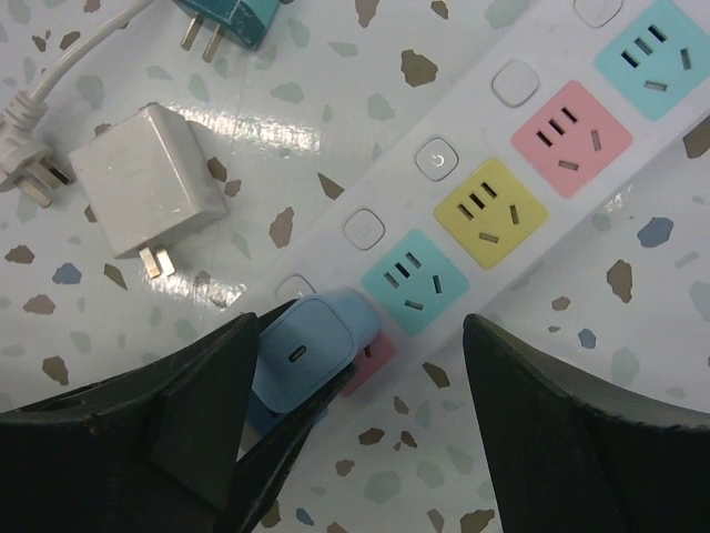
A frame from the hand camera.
Query: To slide the blue charger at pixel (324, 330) horizontally in the image until it touches the plug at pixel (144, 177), which way does the blue charger move, right or left?
Result: Left.
Query: If the blue charger were knocked directly away from the white power strip, would it slide toward the right or left edge of the picture?
Result: Left.
Query: An arrow in the image starts at the plug and ends at the white power strip. Ignoring vertical movement, which way does it point, right or left?
Result: Right.
